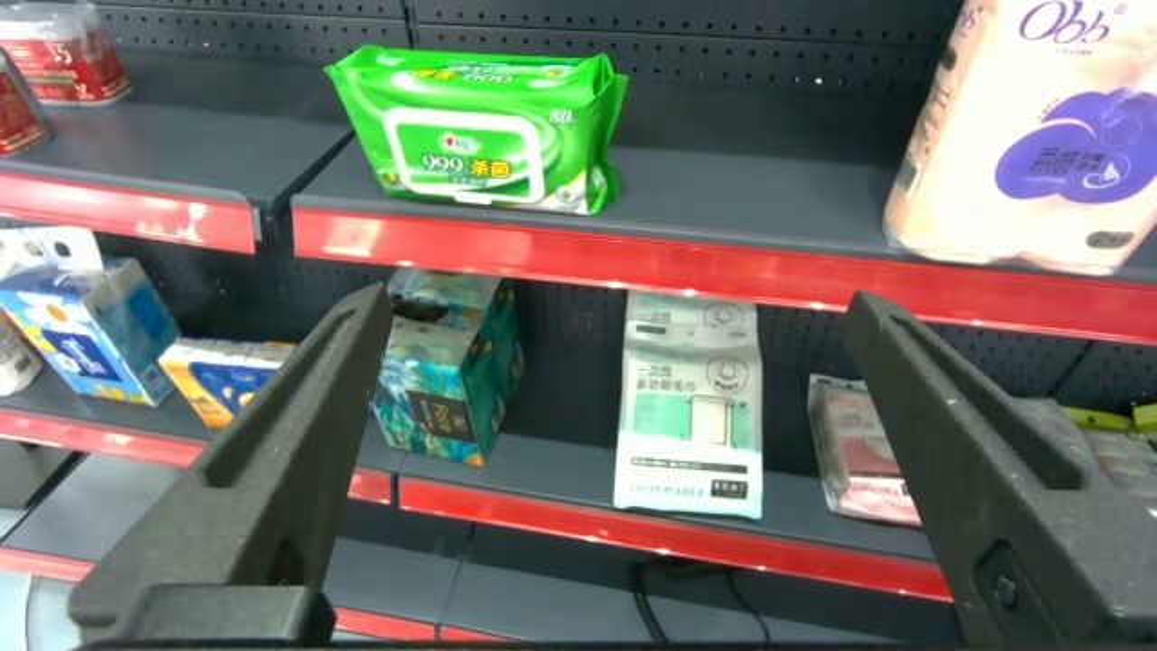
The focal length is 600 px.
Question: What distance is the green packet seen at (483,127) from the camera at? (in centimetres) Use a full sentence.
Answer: From where the picture was taken, the green packet seen at (483,127) is about 39.2 centimetres away.

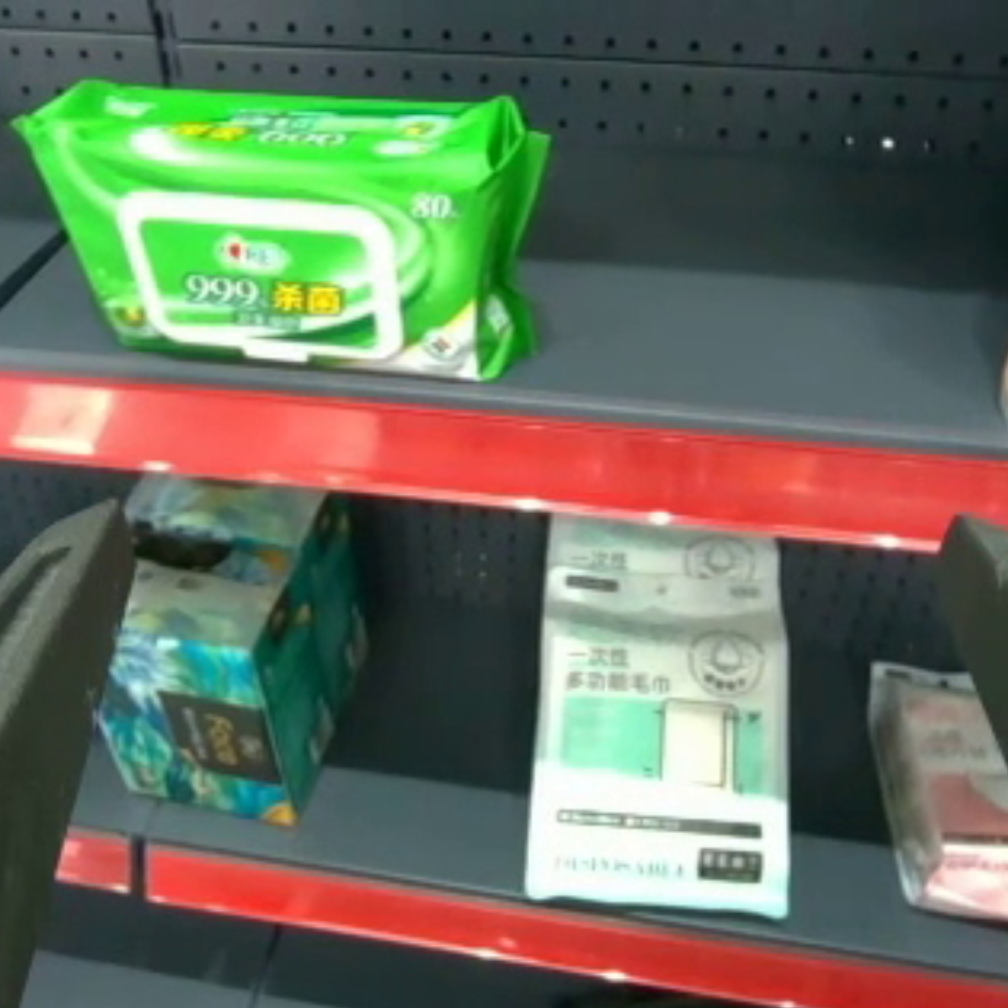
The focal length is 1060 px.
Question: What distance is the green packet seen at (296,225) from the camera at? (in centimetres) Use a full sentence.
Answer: From where the picture was taken, the green packet seen at (296,225) is about 39.2 centimetres away.

